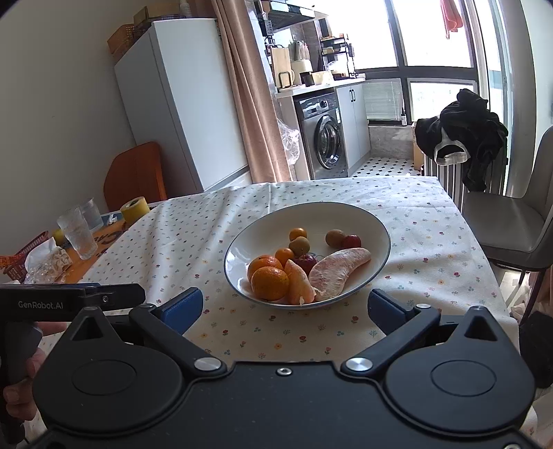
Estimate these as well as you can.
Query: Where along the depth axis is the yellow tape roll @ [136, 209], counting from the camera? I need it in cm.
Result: 60.8 centimetres
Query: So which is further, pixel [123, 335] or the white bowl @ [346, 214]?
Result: The white bowl @ [346, 214]
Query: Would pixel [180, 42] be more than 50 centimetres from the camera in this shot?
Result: Yep
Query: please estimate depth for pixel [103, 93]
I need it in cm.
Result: 104.9 centimetres
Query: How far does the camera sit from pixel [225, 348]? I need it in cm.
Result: 24.9 centimetres
